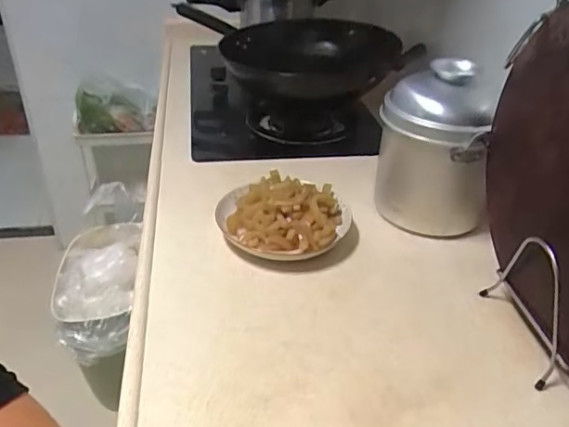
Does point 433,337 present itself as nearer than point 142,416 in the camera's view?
No

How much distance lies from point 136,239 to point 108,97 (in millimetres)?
1065

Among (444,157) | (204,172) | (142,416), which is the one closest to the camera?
(142,416)

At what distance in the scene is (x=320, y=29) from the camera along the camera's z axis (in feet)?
4.445

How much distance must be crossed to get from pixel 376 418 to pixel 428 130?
0.417 metres

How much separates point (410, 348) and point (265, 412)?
0.195 meters

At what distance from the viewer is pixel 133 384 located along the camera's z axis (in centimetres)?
57.1

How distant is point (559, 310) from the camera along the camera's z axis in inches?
23.37

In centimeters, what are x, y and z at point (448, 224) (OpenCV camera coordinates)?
(26.2, 1.7, 84.4)

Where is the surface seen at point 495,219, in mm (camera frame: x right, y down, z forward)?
(289, 8, 725)

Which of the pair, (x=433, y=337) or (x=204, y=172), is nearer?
(x=433, y=337)

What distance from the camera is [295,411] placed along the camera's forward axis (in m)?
0.561

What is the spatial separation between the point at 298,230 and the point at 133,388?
0.325 meters

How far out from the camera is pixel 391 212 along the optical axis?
2.917 ft

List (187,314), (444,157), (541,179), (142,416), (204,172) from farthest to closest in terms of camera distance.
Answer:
(204,172), (444,157), (187,314), (541,179), (142,416)

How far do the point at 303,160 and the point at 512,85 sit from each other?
0.500 meters

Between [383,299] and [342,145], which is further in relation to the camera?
[342,145]

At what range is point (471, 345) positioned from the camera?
635 mm

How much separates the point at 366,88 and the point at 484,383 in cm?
71.5

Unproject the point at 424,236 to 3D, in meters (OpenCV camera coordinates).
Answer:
(0.225, 0.037, 0.852)

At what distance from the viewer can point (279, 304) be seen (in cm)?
69.9

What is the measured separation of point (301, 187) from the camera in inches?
33.60

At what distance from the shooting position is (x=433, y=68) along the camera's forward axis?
0.826m
